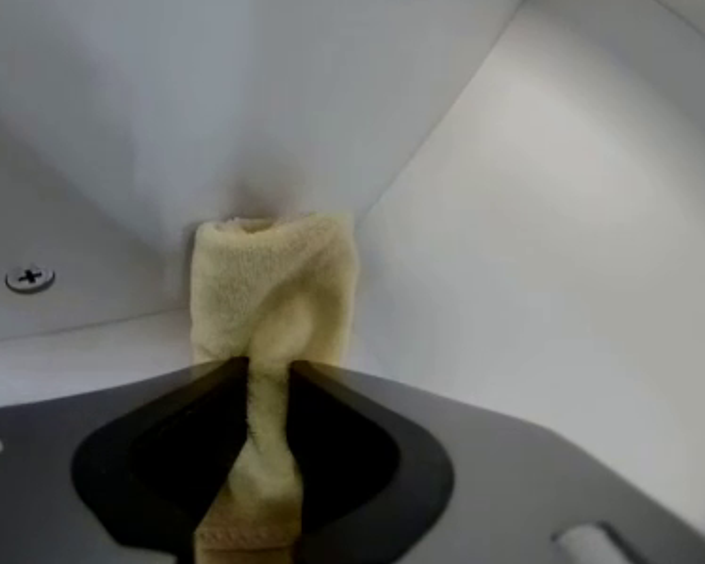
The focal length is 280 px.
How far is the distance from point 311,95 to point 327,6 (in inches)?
1.11

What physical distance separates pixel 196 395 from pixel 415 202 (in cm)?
16.5

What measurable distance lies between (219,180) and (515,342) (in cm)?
18.7

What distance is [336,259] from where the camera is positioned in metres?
0.11

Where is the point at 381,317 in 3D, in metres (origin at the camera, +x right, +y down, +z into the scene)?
(0.021, 0.026, 0.212)

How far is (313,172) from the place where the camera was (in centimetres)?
11.5

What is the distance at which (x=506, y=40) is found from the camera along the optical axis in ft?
0.45

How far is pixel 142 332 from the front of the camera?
0.10 meters

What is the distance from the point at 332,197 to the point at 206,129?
88 millimetres

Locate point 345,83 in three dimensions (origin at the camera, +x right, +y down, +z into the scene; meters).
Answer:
(0.001, -0.068, 0.086)

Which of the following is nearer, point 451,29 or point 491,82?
point 451,29

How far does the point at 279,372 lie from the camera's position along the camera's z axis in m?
0.11

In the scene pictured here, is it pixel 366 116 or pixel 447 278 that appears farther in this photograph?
pixel 447 278

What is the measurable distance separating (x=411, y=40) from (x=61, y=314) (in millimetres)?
169

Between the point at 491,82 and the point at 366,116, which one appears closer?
the point at 366,116

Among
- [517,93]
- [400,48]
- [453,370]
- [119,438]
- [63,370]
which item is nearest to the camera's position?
[119,438]

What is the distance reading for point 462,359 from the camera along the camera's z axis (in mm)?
193

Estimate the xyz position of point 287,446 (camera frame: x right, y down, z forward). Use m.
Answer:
(-0.023, 0.068, 0.111)

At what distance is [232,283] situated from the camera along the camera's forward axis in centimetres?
10.3

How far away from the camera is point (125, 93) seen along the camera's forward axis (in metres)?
0.04

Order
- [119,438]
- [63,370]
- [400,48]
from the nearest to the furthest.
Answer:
[119,438] < [63,370] < [400,48]

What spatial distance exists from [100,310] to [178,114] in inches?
3.19

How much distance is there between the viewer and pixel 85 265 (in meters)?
0.06
